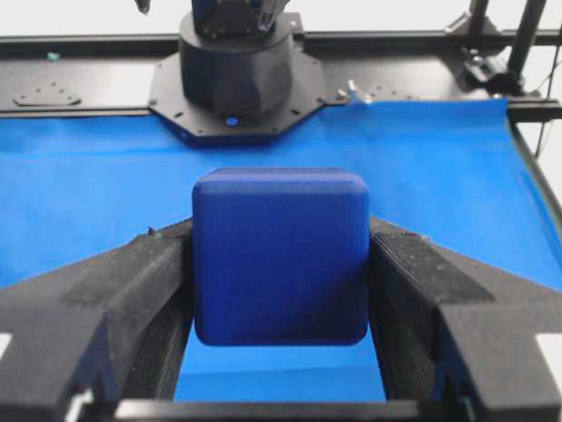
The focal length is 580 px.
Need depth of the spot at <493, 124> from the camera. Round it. 65 cm
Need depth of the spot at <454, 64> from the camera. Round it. 76 cm
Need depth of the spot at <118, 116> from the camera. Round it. 65 cm
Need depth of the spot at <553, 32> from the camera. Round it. 80 cm
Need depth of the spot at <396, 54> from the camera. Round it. 77 cm
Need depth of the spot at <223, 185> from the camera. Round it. 13 cm
